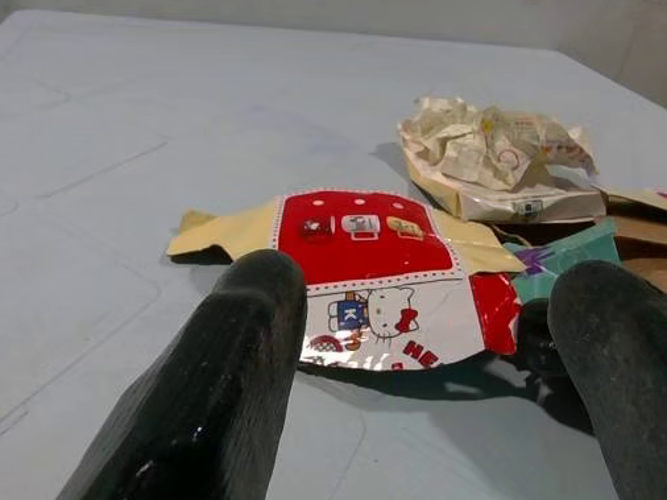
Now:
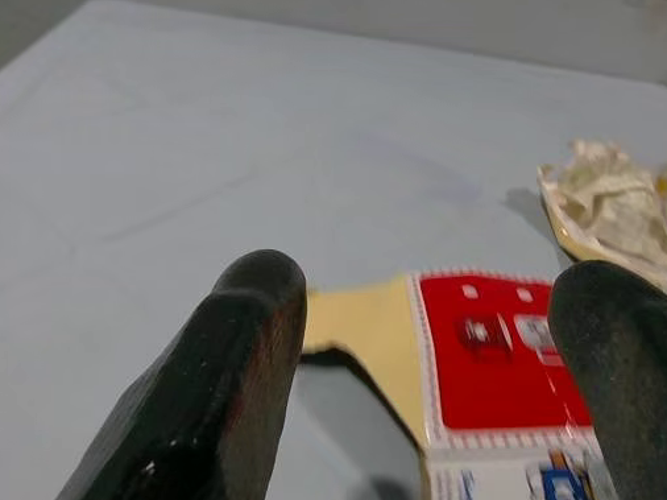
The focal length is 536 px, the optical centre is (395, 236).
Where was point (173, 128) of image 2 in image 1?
[96, 117]
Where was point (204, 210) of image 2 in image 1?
[124, 174]
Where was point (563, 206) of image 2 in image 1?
[418, 151]
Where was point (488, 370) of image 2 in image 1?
[315, 246]
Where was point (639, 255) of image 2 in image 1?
[476, 182]
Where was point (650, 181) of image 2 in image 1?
[477, 123]
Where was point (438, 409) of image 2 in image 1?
hidden
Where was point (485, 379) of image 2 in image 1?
[312, 252]
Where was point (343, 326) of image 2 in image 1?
[221, 234]
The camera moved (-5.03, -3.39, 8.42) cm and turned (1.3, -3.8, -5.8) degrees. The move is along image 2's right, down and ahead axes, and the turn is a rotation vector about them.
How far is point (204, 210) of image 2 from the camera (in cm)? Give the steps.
In image 1: (124, 174)
Lens distortion: small
Without the rotation = (124, 174) rotated by (-1.3, 3.8, 5.8) degrees = (175, 164)
Shift in y = 164 − 210 = -46 px
Pixels from centre = 164 − 236 = -72 px
Depth = (focal length × move down − pixels from centre × move ahead) / shift = (536 × (-3.39) − (-72) × 8.42) / (-46) = (-1817.04 − (-606.24)) / (-46) = -1210.8 / (-46) = 26.3 cm
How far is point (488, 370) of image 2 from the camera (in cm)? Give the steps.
In image 1: (315, 246)
Lens distortion: small
Without the rotation = (315, 246) rotated by (-1.3, 3.8, 5.8) degrees = (350, 252)
Shift in x = 350 − 488 = -138 px
Pixels from centre = 350 − 395 = -45 px
Depth = (focal length × move right − pixels from centre × move ahead) / shift = (536 × (-5.03) − (-45) × 8.42) / (-138) = (-2696.08 − (-378.9)) / (-138) = -2317.18 / (-138) = 16.8 cm
